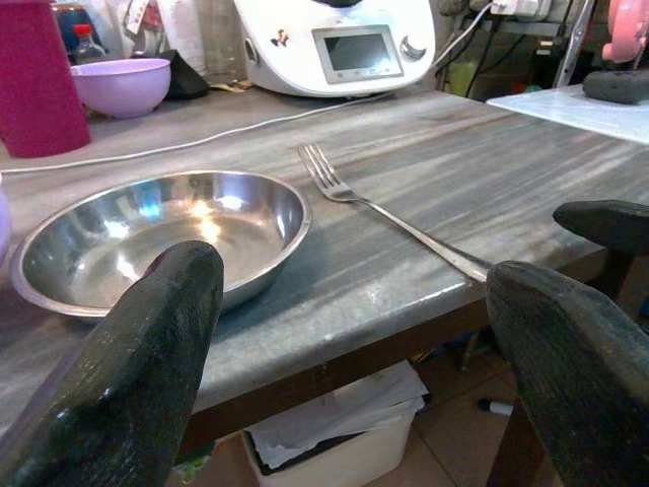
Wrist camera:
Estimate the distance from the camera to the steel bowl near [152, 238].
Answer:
27.1 centimeters
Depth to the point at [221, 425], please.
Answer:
20.2 centimeters
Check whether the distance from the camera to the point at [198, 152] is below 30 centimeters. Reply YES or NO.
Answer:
NO
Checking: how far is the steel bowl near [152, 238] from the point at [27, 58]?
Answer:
27.9 centimeters
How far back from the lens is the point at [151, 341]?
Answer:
6.3 centimeters
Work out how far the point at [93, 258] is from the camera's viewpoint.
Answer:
24.8 centimeters
